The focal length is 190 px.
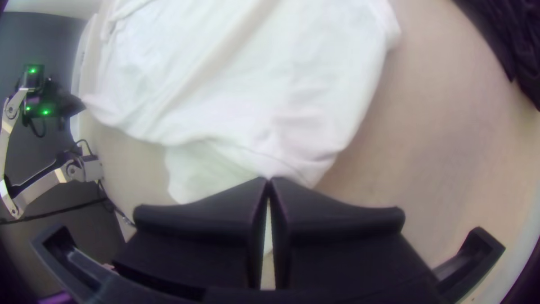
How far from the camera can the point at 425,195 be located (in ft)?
0.41

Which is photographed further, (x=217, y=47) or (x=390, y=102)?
(x=217, y=47)

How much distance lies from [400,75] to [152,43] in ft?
1.08

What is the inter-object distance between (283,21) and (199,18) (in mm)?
114

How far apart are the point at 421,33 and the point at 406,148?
4.21 inches

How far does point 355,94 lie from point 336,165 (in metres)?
0.06

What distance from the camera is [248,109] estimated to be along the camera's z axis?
173 millimetres

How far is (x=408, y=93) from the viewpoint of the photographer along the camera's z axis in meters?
0.13

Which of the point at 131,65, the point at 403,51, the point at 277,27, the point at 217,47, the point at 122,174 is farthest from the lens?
the point at 122,174

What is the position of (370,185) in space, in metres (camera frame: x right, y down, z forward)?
(0.087, 0.049, 0.147)

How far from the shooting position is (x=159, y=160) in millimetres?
247

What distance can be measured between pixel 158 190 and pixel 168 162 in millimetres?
75

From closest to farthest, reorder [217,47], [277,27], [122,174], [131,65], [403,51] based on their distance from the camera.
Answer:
[403,51]
[277,27]
[217,47]
[131,65]
[122,174]

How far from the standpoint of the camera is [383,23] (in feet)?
0.41

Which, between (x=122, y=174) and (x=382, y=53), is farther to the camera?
(x=122, y=174)

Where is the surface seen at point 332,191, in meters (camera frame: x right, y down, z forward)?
(0.055, 0.055, 0.159)

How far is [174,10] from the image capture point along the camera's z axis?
22.1 cm

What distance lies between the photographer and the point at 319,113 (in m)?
0.15

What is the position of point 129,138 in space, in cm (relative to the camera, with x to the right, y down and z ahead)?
(-25.5, 1.6, 28.2)

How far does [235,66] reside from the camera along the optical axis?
0.612ft

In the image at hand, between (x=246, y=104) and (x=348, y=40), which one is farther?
(x=246, y=104)

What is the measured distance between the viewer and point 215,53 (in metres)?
0.20

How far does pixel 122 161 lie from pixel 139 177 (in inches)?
2.97
